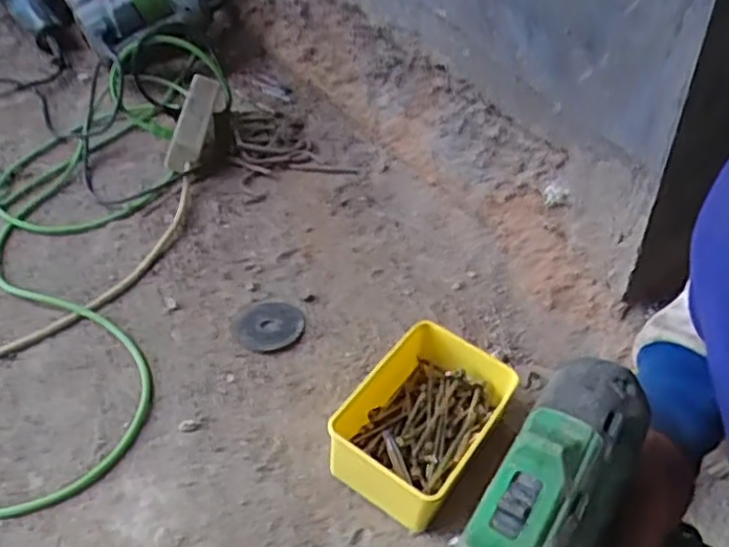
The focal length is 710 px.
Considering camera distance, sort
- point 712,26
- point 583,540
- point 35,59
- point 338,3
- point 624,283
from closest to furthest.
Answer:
1. point 583,540
2. point 712,26
3. point 624,283
4. point 338,3
5. point 35,59

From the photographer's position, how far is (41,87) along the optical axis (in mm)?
1161

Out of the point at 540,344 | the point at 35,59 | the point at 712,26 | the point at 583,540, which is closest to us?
the point at 583,540

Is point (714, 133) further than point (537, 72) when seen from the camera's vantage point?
No

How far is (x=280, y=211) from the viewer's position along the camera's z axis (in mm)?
939

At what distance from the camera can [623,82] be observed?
58.4 centimetres

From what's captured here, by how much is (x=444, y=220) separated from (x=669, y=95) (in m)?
0.348

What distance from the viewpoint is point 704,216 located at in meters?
0.289

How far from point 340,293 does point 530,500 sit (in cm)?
52.7

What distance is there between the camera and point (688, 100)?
540 millimetres

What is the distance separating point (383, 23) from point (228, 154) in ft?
0.953

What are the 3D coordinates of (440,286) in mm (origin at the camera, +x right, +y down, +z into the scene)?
(87, 15, 810)

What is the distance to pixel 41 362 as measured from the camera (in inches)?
29.33

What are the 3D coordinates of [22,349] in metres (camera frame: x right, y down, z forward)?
(-0.367, 0.081, 0.762)

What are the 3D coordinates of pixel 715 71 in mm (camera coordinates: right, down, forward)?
(263, -151, 532)

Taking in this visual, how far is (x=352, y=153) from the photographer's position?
1012mm

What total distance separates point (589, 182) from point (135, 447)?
1.606 feet

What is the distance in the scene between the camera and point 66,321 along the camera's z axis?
2.577ft

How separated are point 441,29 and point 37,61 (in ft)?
2.393

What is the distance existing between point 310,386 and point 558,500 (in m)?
0.443

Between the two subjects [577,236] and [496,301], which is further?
[496,301]

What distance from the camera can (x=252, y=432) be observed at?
674 mm

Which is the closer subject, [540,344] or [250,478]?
[250,478]
